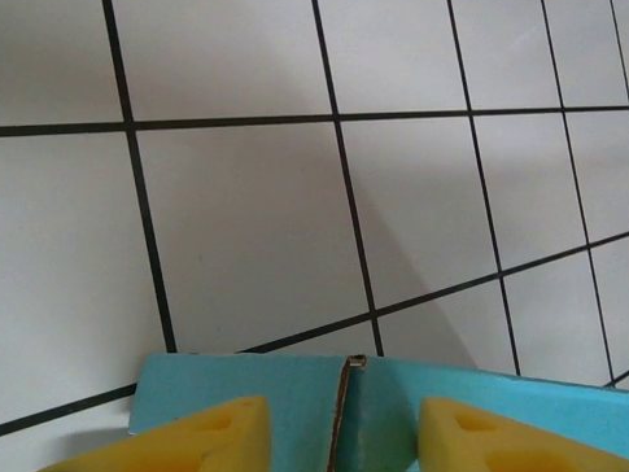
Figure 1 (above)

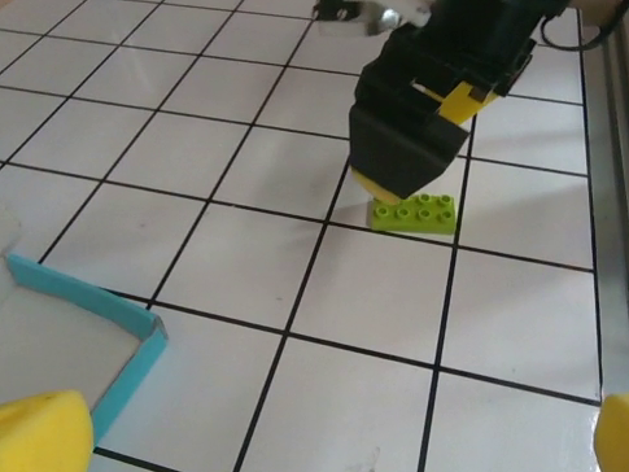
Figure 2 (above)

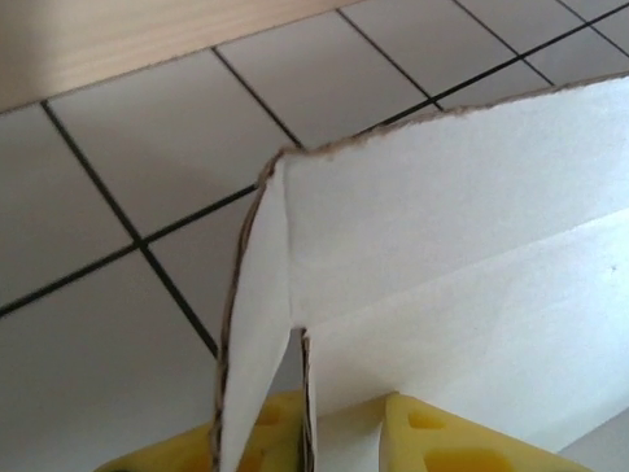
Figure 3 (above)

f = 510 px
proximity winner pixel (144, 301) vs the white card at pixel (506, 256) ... the white card at pixel (506, 256)
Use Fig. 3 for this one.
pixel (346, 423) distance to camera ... 102 mm
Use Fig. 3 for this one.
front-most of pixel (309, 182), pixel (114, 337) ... pixel (309, 182)
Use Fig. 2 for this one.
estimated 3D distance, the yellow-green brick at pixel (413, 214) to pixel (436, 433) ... 162 mm
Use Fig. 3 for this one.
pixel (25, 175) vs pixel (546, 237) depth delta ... 133 mm
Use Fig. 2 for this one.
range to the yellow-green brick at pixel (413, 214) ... 389 mm
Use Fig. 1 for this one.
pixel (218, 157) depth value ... 222 mm
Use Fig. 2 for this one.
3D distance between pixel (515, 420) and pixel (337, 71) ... 377 mm
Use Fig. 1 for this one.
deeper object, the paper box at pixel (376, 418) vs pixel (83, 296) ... pixel (83, 296)
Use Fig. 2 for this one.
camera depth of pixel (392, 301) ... 353 mm
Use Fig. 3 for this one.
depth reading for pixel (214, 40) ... 306 mm
